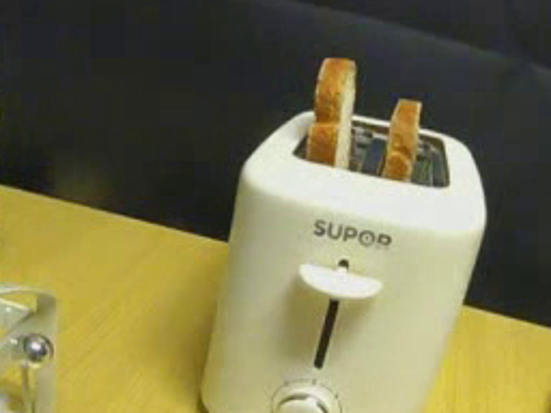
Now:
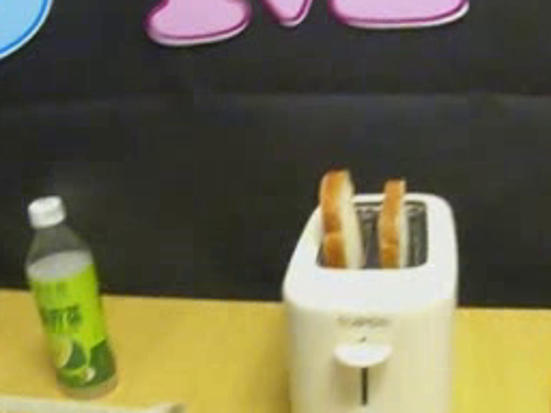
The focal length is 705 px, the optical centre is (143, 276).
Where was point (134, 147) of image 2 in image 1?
[97, 22]
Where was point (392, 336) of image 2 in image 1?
[387, 265]
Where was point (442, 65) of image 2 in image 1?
[481, 16]
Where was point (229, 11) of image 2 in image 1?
out of view
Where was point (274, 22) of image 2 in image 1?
out of view
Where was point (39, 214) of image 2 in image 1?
out of view
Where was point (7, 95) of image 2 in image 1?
out of view
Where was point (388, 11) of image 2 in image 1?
out of view
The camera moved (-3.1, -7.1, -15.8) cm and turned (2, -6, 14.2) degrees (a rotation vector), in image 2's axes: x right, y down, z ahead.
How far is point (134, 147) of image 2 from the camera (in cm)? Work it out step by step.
In image 1: (97, 22)
Lens distortion: too large to triangulate
Estimated depth ≈ 81.3 cm
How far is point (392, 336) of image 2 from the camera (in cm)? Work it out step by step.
In image 1: (387, 265)
Lens distortion: too large to triangulate
Estimated depth ≈ 45.0 cm
